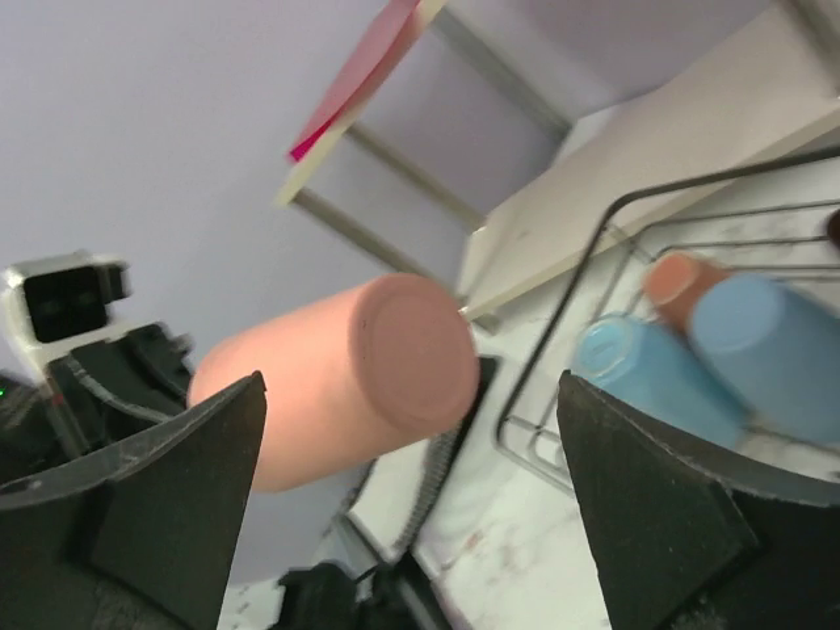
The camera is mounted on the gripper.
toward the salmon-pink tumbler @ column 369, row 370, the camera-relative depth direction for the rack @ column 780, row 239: closer
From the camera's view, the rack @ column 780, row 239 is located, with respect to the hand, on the right.
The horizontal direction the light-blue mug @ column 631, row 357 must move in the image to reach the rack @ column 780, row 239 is right.
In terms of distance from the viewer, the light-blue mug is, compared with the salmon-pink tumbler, farther.
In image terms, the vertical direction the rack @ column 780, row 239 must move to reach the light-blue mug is down.
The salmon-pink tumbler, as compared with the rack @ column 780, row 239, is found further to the left in the image.
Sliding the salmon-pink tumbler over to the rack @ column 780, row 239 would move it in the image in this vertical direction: up.
